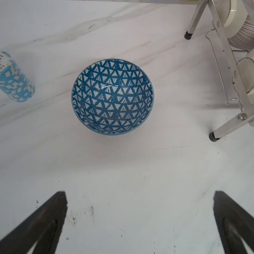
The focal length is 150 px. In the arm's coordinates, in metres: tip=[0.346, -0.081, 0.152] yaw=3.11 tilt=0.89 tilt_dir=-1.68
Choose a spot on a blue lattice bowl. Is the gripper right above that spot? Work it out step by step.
Blue lattice bowl: at (112, 97)
Going straight down, the gripper lands at: (130, 194)
Gap right in the image ~ -0.035 m
Gap up in the image ~ 0.146 m
Image right, in the arm's axes = (cos(yaw), sin(yaw)) = (cos(3.11), sin(3.11)) = (-1.000, 0.032)
Image up, in the arm's axes = (-sin(yaw), cos(yaw)) = (-0.032, -1.000)
Move = gap right * image right + gap up * image up = -0.035 * (-1.000, 0.032) + 0.146 * (-0.032, -1.000) = (0.030, -0.147) m
Target = tip + move = (0.346, -0.081) + (0.030, -0.147) = (0.376, -0.228) m
Length of the move = sqrt(0.030**2 + (-0.147)**2) = 0.150 m
Lined up (within 0.02 m)? 0.150 >= 0.02, so no
